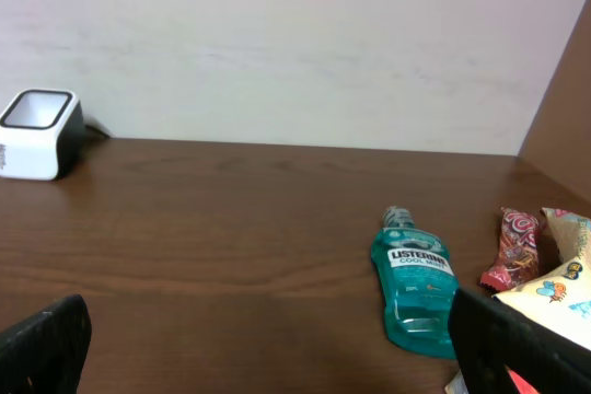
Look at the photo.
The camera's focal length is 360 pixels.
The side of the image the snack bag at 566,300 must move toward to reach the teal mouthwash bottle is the left.
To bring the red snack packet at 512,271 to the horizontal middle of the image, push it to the left.
